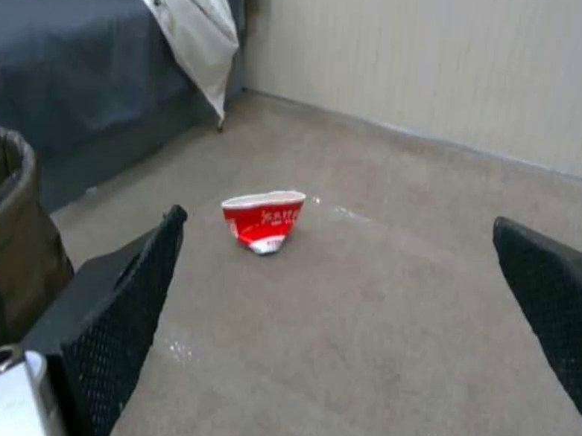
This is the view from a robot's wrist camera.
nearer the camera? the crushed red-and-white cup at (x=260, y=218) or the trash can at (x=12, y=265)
the trash can
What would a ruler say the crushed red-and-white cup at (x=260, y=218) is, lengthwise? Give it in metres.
0.13 metres
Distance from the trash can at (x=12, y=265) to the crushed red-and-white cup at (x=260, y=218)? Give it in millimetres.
404 millimetres
